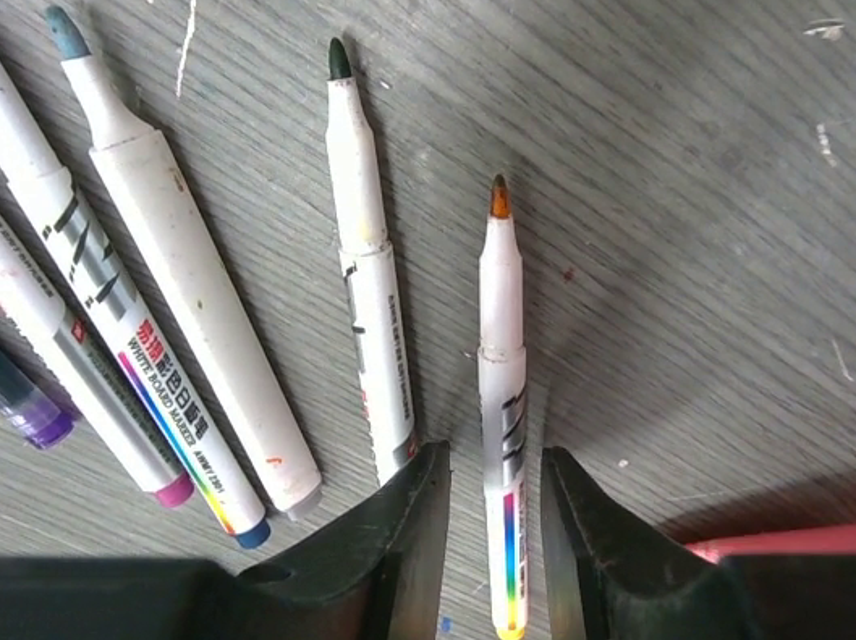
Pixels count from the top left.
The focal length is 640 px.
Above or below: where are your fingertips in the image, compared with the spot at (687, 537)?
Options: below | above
above
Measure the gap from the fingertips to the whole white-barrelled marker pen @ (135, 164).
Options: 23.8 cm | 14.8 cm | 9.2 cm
9.2 cm
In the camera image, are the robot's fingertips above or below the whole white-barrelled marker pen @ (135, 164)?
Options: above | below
below
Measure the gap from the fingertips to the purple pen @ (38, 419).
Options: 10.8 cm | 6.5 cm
10.8 cm
